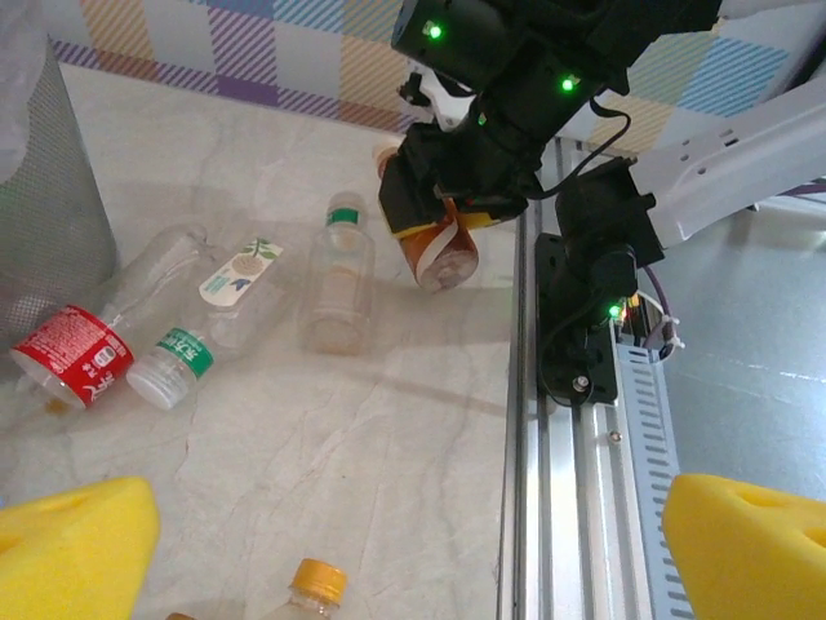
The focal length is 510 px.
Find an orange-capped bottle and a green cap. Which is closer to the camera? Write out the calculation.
Orange-capped bottle: at (310, 588), depth ≈ 28.7 cm
Green cap: at (345, 215), depth ≈ 47.2 cm
Comparison: 28.7 < 47.2
Closer to the camera: orange-capped bottle
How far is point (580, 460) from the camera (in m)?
0.406
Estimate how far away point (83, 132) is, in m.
0.569
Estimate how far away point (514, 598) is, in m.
0.337
